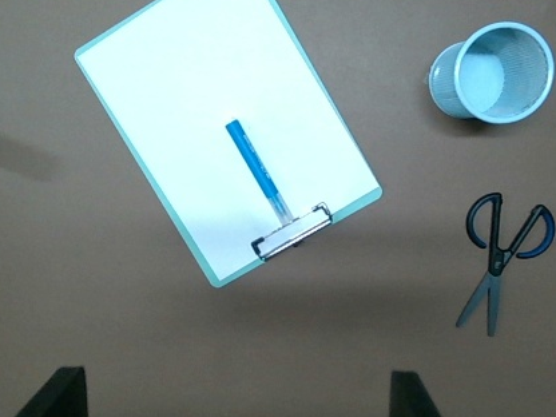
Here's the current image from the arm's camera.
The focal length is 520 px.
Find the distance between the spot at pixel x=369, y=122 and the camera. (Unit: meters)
0.566 meters
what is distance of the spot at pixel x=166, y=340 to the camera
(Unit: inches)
24.1 inches
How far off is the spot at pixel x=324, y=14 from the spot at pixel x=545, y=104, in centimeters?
26.0 centimeters
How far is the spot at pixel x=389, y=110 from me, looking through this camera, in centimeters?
56.3 centimeters
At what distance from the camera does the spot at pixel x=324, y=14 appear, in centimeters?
55.2 centimeters
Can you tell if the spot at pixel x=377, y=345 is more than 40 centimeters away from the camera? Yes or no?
Yes
